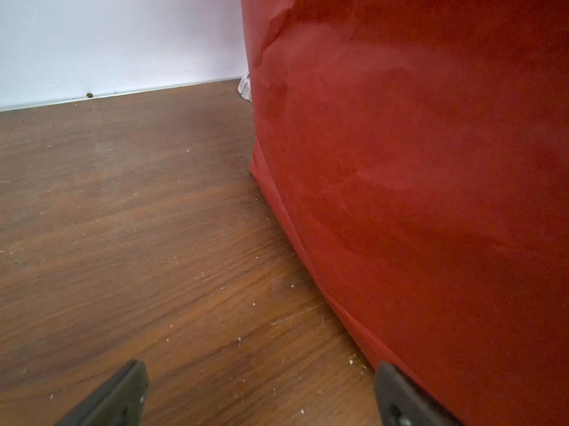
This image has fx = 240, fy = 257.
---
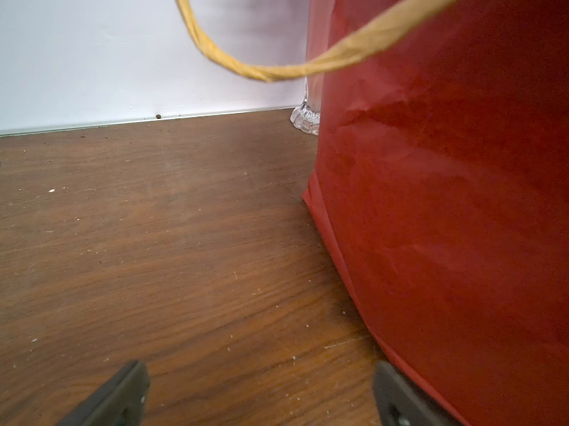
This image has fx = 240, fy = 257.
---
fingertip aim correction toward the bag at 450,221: right 4 inches; up 1 inch
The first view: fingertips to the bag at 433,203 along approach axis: 1 inch
